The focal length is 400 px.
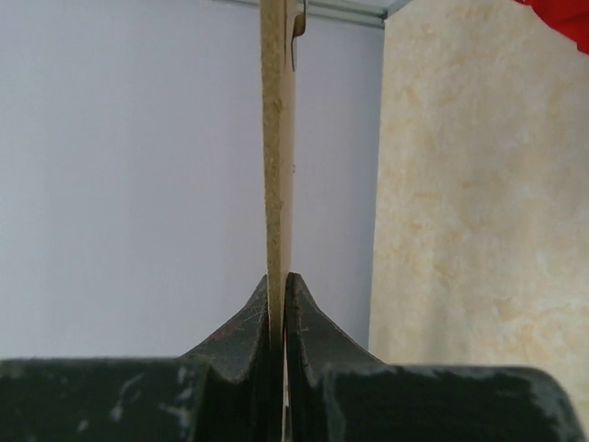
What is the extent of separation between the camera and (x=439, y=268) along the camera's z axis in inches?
23.26

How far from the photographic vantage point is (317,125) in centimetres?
78.5

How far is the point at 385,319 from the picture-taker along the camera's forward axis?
73.6 cm

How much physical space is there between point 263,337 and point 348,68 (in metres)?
0.79

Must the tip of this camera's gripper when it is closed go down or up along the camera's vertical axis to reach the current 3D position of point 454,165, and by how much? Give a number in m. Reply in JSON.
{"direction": "up", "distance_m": 0.101}

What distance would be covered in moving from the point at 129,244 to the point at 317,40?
519 millimetres

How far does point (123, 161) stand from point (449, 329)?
588 millimetres

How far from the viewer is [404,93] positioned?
2.248 feet

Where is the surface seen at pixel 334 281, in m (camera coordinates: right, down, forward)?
(0.083, 0.125, 0.825)

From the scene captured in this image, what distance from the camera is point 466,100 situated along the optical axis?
54.3 cm

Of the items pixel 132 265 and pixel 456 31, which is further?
pixel 132 265

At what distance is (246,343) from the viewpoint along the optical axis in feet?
0.27

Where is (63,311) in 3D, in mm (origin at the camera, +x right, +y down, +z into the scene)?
(-394, 155, 672)

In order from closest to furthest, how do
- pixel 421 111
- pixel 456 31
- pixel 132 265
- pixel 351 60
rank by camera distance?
pixel 456 31
pixel 421 111
pixel 132 265
pixel 351 60

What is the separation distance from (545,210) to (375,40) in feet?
1.74

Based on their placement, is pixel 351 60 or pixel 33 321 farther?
pixel 351 60

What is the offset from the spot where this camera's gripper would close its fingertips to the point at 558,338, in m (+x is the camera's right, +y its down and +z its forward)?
(0.279, 0.101, 0.261)

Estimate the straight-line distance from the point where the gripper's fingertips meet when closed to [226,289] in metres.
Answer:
0.63

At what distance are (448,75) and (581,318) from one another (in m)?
0.37

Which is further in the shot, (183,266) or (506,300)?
(183,266)

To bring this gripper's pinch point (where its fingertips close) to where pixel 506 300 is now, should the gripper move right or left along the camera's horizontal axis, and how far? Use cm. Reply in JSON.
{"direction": "right", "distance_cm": 25.8}

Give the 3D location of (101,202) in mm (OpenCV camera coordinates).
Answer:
(-329, -32, 676)

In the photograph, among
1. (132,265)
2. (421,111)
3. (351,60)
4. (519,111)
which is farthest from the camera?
(351,60)

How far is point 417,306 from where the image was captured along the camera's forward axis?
0.64 m

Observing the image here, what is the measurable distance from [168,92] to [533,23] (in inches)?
21.59

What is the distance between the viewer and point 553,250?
41.7 cm

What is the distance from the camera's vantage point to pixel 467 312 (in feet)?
1.75
